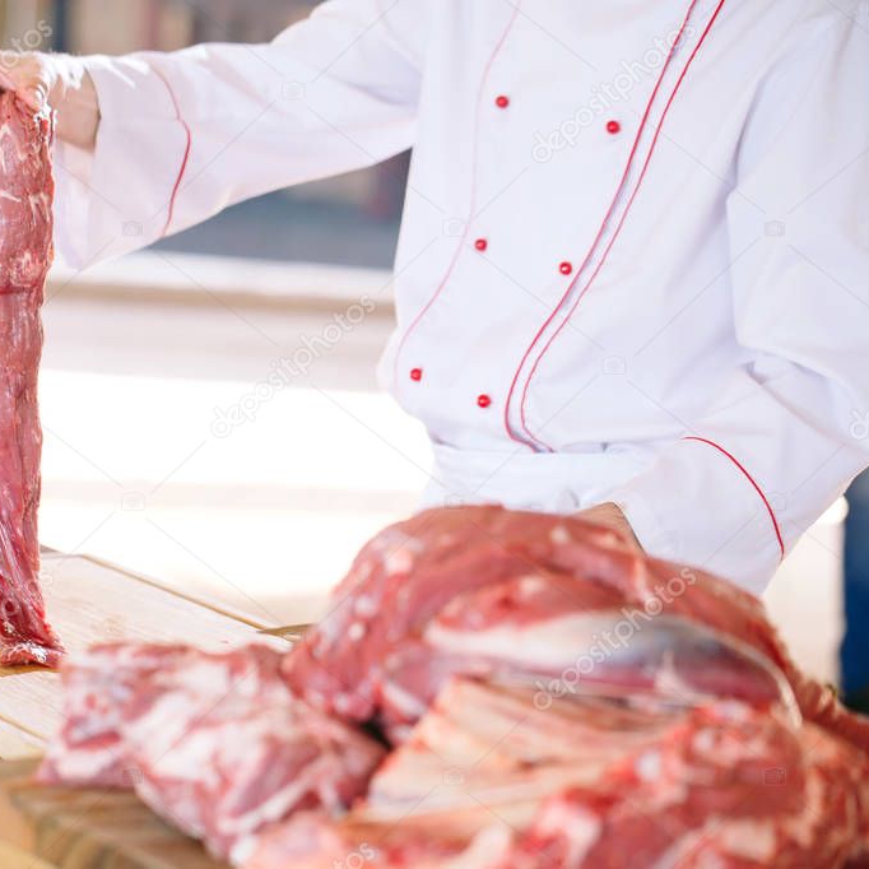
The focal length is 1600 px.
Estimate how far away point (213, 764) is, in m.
1.193
